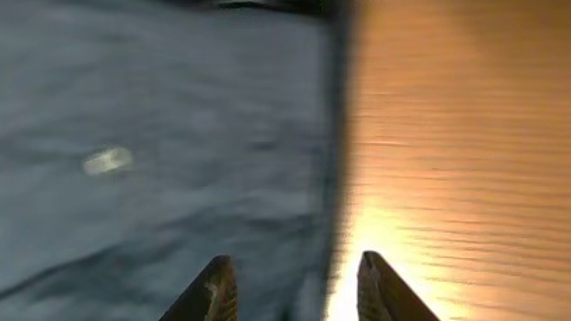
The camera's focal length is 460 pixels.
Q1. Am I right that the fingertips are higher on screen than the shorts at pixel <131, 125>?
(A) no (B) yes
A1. (A) no

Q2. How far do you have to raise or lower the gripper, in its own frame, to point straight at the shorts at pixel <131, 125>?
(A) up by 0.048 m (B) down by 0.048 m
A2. (B) down by 0.048 m

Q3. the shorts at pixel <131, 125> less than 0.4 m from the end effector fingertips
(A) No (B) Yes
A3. (B) Yes

